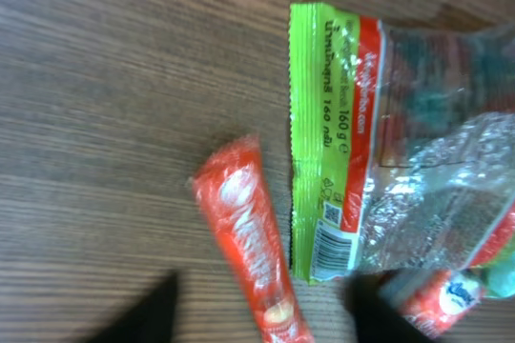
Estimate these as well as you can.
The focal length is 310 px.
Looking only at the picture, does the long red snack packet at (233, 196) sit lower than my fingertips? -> No.
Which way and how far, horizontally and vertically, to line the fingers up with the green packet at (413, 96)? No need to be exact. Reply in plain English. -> 0.06 m right and 0.05 m up in the end effector's frame.
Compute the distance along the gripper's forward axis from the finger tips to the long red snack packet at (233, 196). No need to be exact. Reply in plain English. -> 0.04 m ahead.
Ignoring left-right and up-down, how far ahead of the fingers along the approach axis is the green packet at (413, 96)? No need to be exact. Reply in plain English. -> That'd be 0.05 m.
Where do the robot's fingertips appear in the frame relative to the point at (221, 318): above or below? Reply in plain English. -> The robot's fingertips appear above the point at (221, 318) in the frame.
